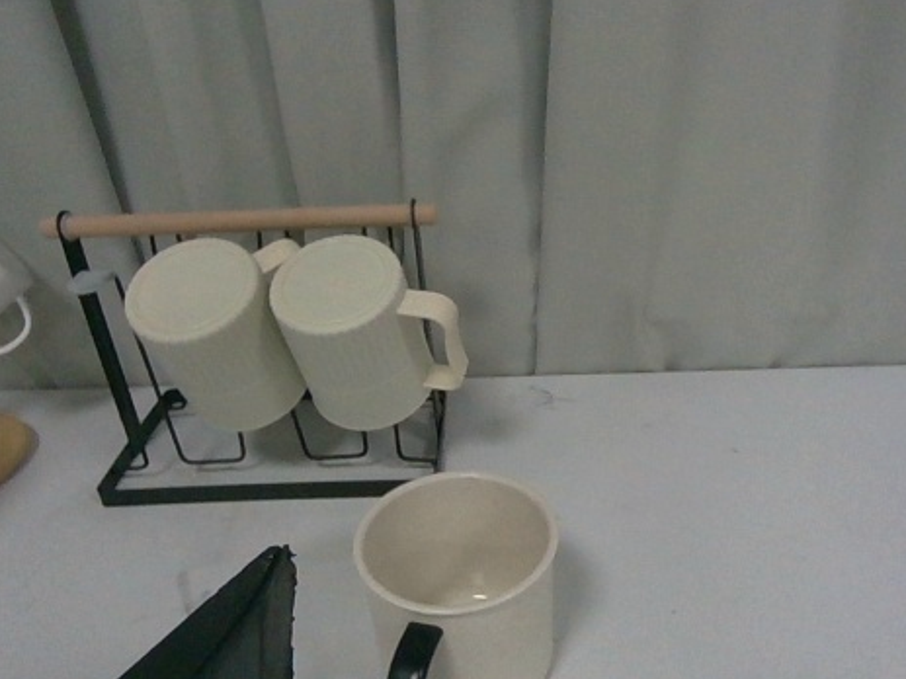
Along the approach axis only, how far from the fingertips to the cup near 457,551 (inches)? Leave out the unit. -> 9.6
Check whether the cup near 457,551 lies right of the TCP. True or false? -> False
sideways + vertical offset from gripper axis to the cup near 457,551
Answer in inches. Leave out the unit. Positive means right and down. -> (-1.6, 8.9)
